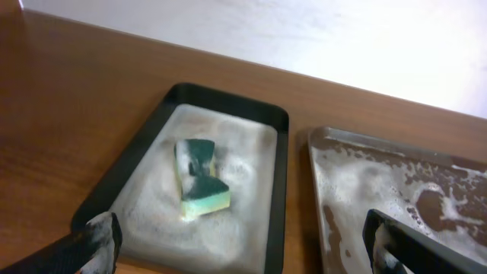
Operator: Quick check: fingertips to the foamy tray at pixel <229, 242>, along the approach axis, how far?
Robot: 115 mm
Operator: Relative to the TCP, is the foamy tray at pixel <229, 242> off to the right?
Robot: no
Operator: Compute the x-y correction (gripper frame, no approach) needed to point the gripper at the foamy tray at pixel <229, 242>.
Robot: left by 15 mm, then down by 142 mm
